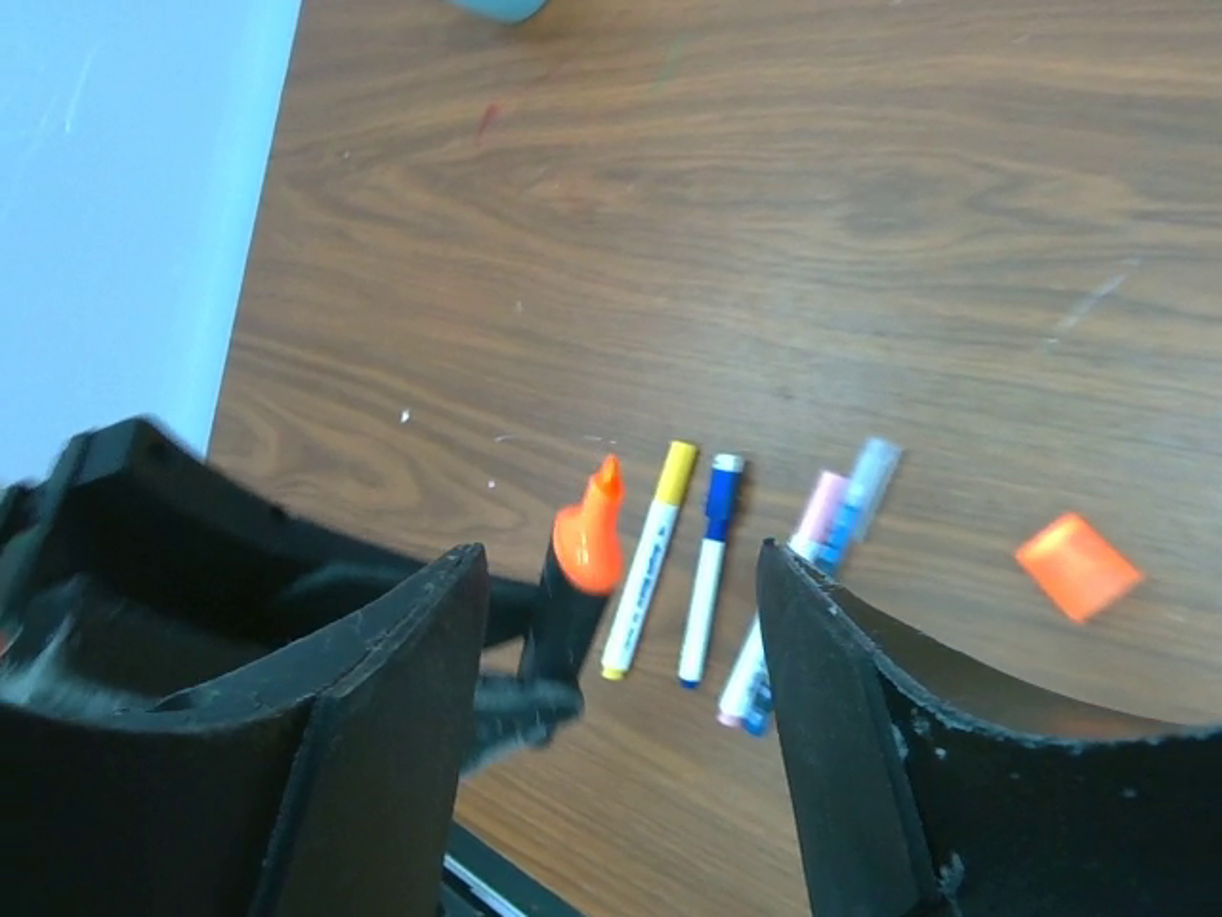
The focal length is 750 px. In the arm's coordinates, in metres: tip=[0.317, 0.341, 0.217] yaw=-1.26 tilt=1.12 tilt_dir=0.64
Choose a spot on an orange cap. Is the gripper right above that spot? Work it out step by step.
Orange cap: pixel (583, 533)
Where the gripper would land: (888, 570)
Gap right in the image ≈ -0.020 m
Gap up in the image ≈ 0.006 m
Image right, in the arm's axes = (cos(yaw), sin(yaw)) = (cos(-1.26), sin(-1.26)) = (0.306, -0.952)
Image up, in the arm's axes = (-sin(yaw), cos(yaw)) = (0.952, 0.306)
Move = gap right × image right + gap up × image up = -0.020 × (0.306, -0.952) + 0.006 × (0.952, 0.306) = (0.000, 0.021) m
Goal = tip + move = (0.317, 0.341) + (0.000, 0.021) = (0.317, 0.362) m
Distance to move = √(0.000² + 0.021²) = 0.021 m
Lined up (within 0.02 m)? 0.021 ≥ 0.02, so no
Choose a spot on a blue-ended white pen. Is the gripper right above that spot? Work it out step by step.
Blue-ended white pen: pixel (728, 467)
Where the gripper would land: (888, 570)
Gap right in the image ≈ -0.066 m
Gap up in the image ≈ 0.046 m
Image right, in the arm's axes = (cos(yaw), sin(yaw)) = (cos(-1.26), sin(-1.26)) = (0.306, -0.952)
Image up, in the arm's axes = (-sin(yaw), cos(yaw)) = (0.952, 0.306)
Move = gap right × image right + gap up × image up = -0.066 × (0.306, -0.952) + 0.046 × (0.952, 0.306) = (0.024, 0.077) m
Goal = tip + move = (0.317, 0.341) + (0.024, 0.077) = (0.341, 0.418) m
Distance to move = √(0.024² + 0.077²) = 0.081 m
Lined up (within 0.02 m)? 0.081 ≥ 0.02, so no
